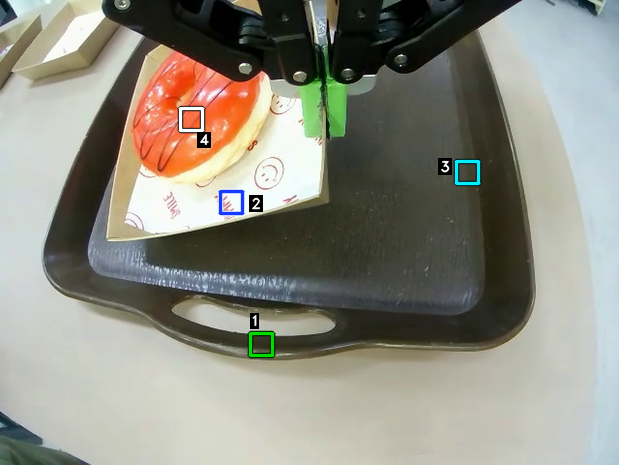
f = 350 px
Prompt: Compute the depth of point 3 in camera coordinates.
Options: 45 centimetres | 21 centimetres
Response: 21 centimetres

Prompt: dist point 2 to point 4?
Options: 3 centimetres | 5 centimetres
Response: 5 centimetres

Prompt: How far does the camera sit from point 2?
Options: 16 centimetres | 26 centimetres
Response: 16 centimetres

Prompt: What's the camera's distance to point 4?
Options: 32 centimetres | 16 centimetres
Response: 16 centimetres

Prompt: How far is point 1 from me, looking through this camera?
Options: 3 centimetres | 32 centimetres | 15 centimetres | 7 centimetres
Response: 15 centimetres

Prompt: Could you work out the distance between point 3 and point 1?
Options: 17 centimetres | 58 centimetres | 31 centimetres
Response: 17 centimetres

